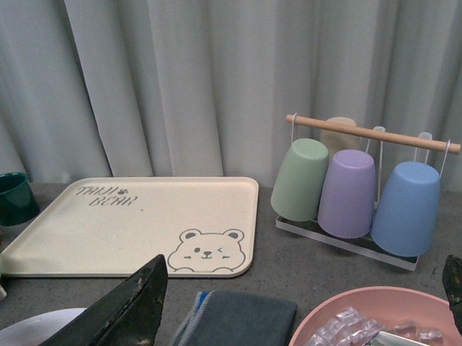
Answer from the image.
The plate @ [19, 337] is to the right of the end effector, true? Return JSON.
Answer:
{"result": false}
Need depth of the plate @ [19, 337] from the camera. Use cm. Return JSON.
Answer:
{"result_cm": 38.5}
What is the vertical displacement of the plate @ [19, 337] from the gripper axis in the gripper frame (cm)? Return JSON. Use signs: + is up.
Answer:
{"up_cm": -27.4}
